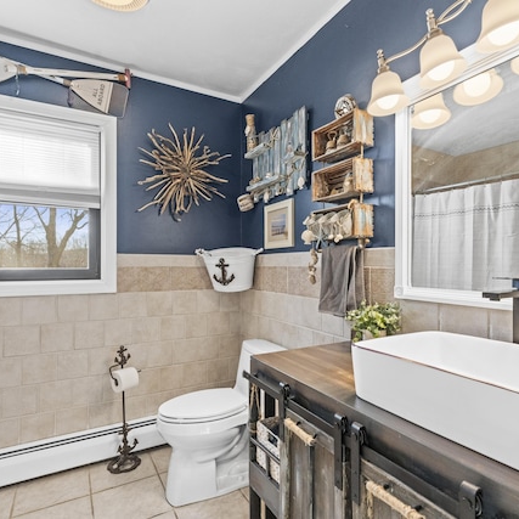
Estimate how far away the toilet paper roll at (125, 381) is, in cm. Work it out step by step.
Edges: (111, 380), (139, 380)
Real size ≈ 17.7 cm
Size in the image = 139 - 111 = 28 px
Focal length ≈ 370 px
Distance = focal length * real size / size in the image = 370 * 17.7 / 28 = 233.9 cm
